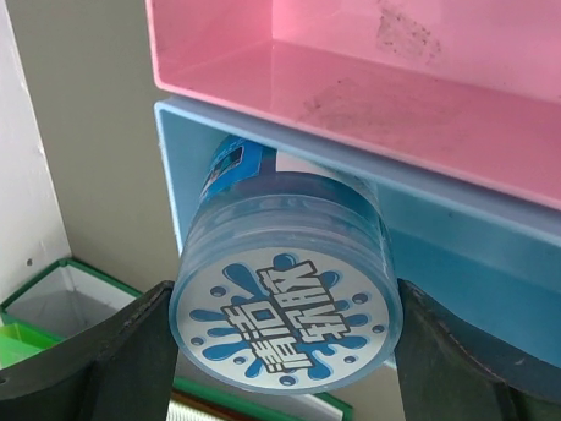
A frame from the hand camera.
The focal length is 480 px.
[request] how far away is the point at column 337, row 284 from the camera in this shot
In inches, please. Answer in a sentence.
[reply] Relative to the camera, the point at column 337, row 284 sits at a depth of 4.6 in.
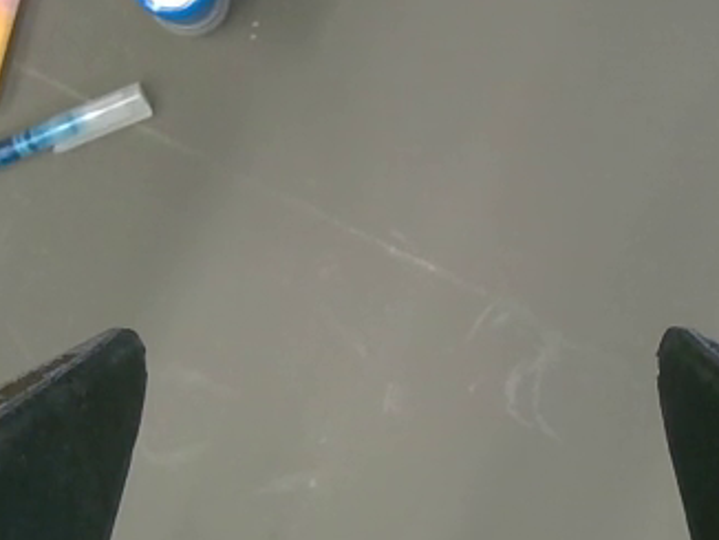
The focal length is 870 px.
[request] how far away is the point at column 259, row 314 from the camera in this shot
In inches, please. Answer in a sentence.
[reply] Relative to the camera, the point at column 259, row 314 sits at a depth of 15.3 in.
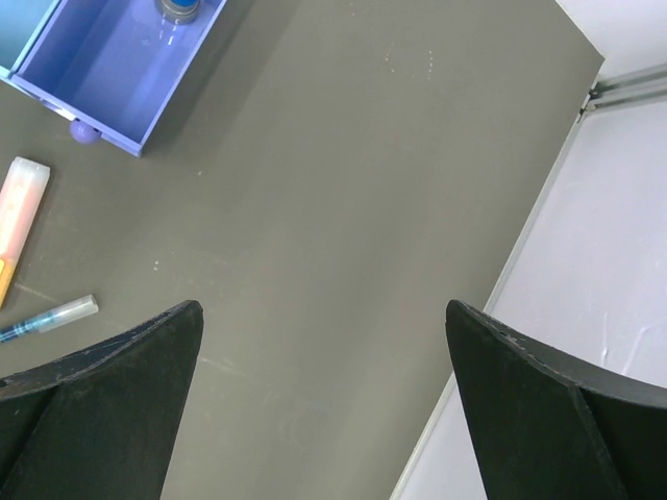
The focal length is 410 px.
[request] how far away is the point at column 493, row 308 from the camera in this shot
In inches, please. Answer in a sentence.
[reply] Relative to the camera, the point at column 493, row 308 sits at a depth of 20.9 in.
